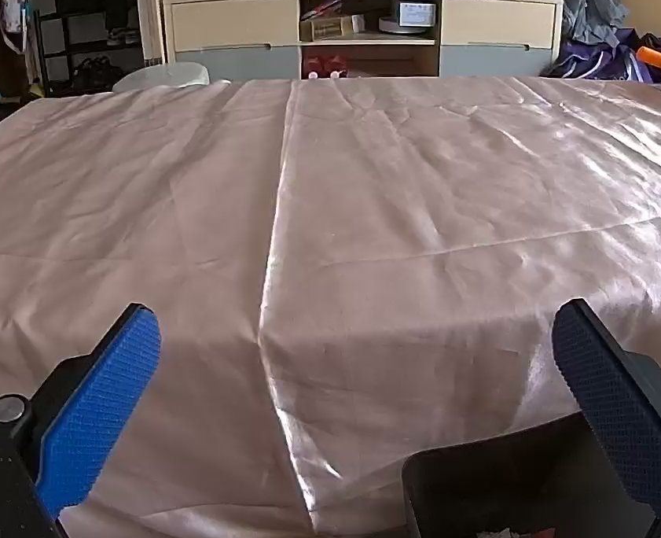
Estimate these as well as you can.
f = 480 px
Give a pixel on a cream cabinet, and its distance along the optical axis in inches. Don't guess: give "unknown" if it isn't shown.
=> x=363, y=35, 63.3 in
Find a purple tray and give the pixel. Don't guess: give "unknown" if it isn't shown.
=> unknown
